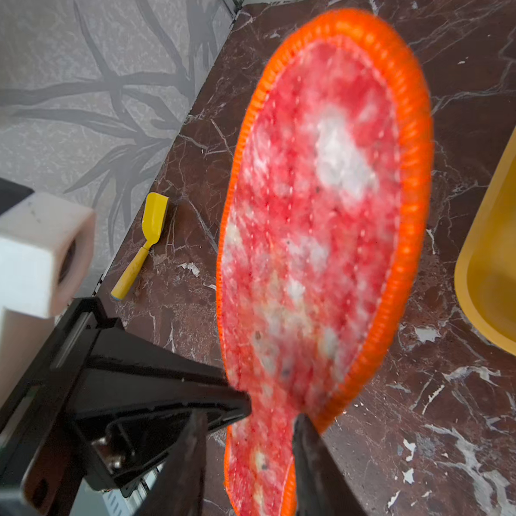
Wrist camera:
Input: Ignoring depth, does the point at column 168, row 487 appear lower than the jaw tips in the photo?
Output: Yes.
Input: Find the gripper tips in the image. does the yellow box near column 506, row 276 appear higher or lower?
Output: The yellow box near column 506, row 276 is higher in the image.
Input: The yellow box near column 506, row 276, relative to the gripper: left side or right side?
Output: Going by the photo, right.
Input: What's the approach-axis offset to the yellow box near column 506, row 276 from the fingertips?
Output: The yellow box near column 506, row 276 is 16.4 cm ahead.
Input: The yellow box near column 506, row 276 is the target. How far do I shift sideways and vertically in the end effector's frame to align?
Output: It's 23.1 cm to the right and 4.0 cm down.
